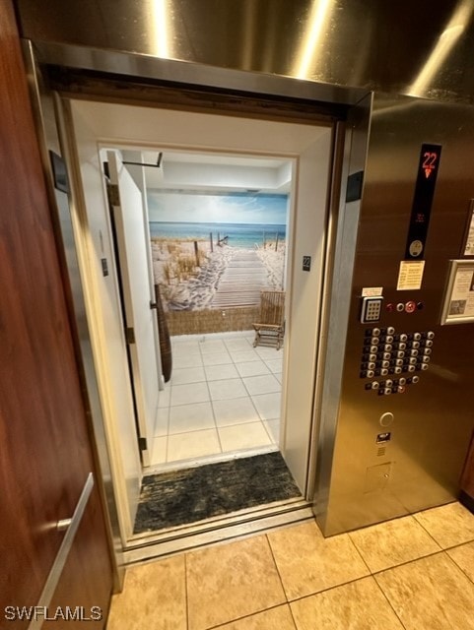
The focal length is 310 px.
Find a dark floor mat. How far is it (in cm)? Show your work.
Pixel: (213, 490)
Edges: (138, 508), (290, 474)
Apparent size = √((290 − 138)² + (508 − 474)²) = 156 px
True size ≈ 106.9 cm
Depth = focal length × true size / apparent size = 310 × 106.9 / 156 = 212.4 cm
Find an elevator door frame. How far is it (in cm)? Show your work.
Pixel: (193, 85)
Edges: (166, 61), (272, 526)
Apparent size = √((272 − 166)² + (526 − 61)²) = 477 px
True size ≈ 193.0 cm
Depth = focal length × true size / apparent size = 310 × 193.0 / 477 = 125.4 cm
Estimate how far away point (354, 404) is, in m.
1.633
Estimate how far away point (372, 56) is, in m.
1.236
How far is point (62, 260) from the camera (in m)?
1.207
